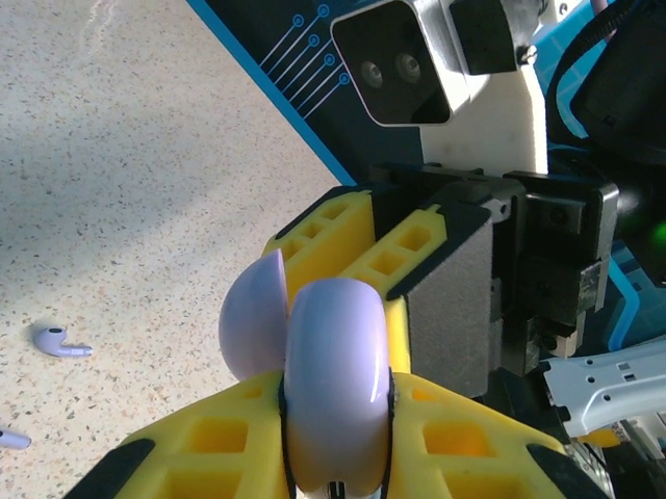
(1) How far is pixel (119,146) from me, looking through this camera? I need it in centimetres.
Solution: 36.1 cm or so.
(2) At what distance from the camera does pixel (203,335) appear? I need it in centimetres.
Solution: It's 32.5 cm away.
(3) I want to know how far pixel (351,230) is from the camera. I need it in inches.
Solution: Approximately 5.6 in.
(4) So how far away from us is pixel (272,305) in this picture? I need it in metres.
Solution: I'd estimate 0.104 m.
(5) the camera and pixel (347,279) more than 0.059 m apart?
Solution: yes
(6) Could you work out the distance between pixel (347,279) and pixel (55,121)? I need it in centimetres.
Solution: About 35.2 cm, straight-line.
